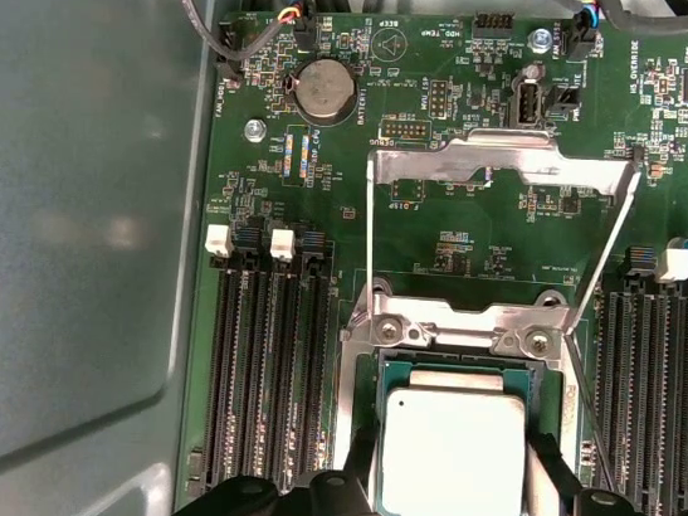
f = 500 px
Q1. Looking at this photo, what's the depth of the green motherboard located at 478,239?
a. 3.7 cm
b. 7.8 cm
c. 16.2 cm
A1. c

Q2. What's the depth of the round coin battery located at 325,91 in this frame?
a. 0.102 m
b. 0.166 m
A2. b

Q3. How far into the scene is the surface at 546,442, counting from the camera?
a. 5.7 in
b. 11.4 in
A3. a

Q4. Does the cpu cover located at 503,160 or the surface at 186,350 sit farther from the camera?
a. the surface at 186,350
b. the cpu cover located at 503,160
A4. a

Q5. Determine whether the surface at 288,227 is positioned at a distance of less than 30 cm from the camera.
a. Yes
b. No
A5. a

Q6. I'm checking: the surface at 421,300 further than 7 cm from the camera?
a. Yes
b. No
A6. a

